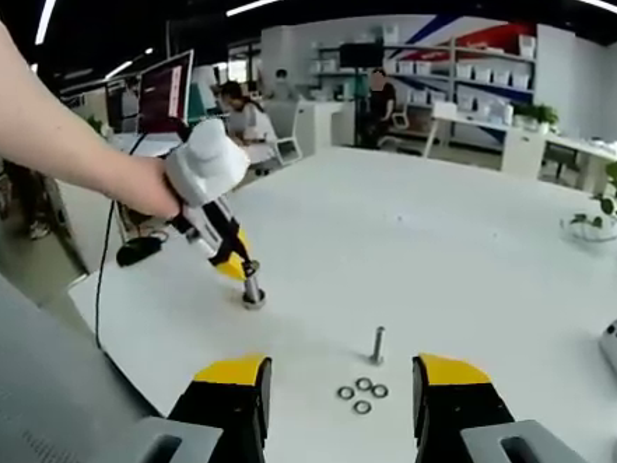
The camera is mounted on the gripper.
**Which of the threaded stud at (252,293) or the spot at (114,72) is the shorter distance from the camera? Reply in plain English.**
Between the threaded stud at (252,293) and the spot at (114,72), the one more in the foreground is the threaded stud at (252,293).

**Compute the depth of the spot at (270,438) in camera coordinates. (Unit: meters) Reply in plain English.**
The distance from the camera to the spot at (270,438) is 0.241 m.

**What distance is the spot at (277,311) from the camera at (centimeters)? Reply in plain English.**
The spot at (277,311) has a depth from the camera of 41.3 cm.

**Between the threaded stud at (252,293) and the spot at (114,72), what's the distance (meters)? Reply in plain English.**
Measured in 3D, the distance from the threaded stud at (252,293) to the spot at (114,72) is 6.449 m.

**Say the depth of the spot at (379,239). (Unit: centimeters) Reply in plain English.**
From where the picture was taken, the spot at (379,239) is about 56.9 cm away.

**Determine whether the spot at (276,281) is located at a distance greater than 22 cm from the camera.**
Yes.

